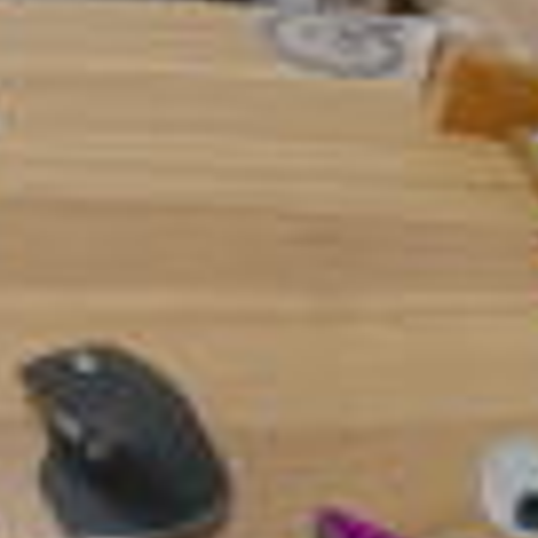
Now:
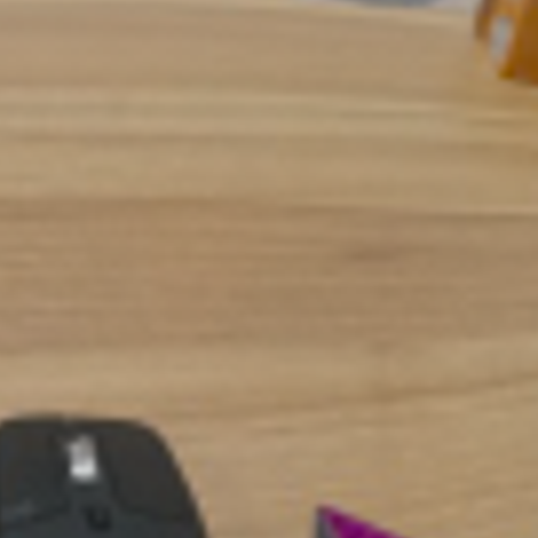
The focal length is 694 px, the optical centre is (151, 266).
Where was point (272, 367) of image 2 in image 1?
[253, 299]
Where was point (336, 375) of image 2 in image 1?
[292, 306]
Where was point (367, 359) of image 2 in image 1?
[313, 299]
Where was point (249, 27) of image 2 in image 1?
[249, 93]
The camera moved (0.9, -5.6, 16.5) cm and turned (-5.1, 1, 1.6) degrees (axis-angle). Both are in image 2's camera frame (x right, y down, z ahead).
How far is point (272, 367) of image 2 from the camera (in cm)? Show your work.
In image 1: (253, 299)
Lens distortion: small
With the camera's turn undone = (253, 299) rotated by (5.1, -1, -1.6) degrees = (241, 234)
Disparity in y = 234 - 367 = -133 px
Pixels from centre = 234 - 266 = -32 px
Depth = (focal length * move down - pixels from centre * move ahead) / disparity = (694 * (-5.6) - (-32) * 16.5) / (-133) = (-3886.4 - (-528)) / (-133) = -3358.4 / (-133) = 25.3 cm
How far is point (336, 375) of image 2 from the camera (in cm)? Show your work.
In image 1: (292, 306)
Lens distortion: too large to triangulate
Estimated depth ~ 25.4 cm
